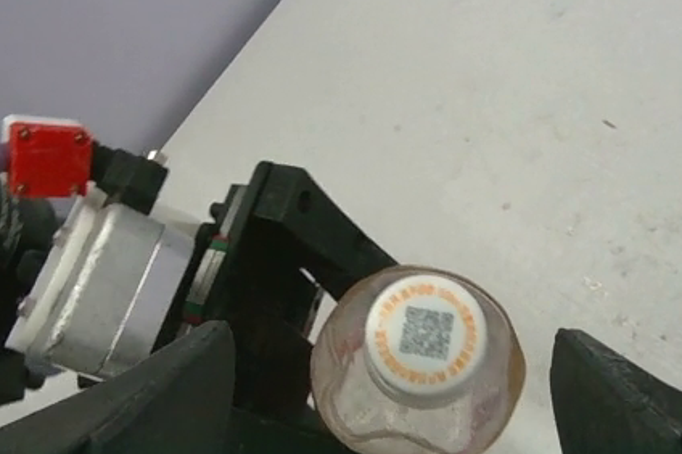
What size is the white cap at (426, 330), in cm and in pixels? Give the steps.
True size ≈ 3.0 cm
Opposite edges: (426, 274), (426, 400)
Apparent size = 400 - 274 = 126 px
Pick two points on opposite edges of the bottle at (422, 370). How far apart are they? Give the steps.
True size ≈ 5.9 cm
Opposite edges: (326, 322), (510, 415)
Apparent size = sqrt((510 - 326)^2 + (415 - 322)^2) = 206 px
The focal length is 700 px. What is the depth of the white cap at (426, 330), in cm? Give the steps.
Distance from the camera = focal length * true size / apparent size = 700 * 3.0 / 126 = 16.7 cm
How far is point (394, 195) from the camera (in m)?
0.64
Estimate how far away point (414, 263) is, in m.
0.61
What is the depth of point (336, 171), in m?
0.67
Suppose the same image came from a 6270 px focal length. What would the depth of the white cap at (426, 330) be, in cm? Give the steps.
Distance from the camera = focal length * true size / apparent size = 6270 * 3.0 / 126 = 149.3 cm
